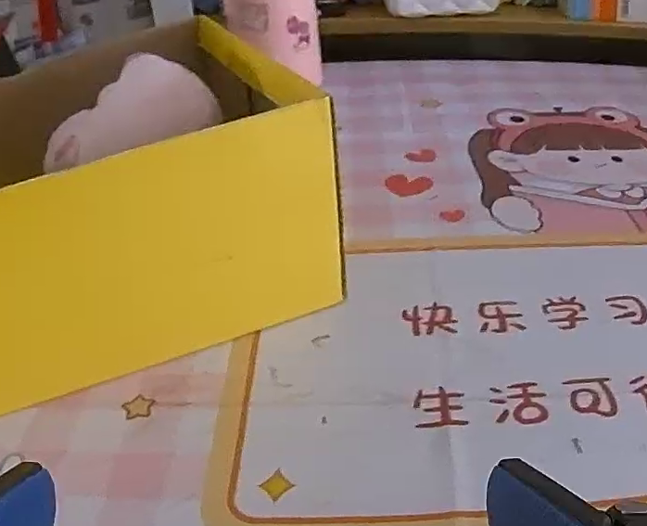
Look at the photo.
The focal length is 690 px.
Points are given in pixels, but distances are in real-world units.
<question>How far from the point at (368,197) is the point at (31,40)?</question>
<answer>575mm</answer>
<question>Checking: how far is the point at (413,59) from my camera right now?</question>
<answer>757mm</answer>
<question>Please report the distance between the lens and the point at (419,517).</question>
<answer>259mm</answer>
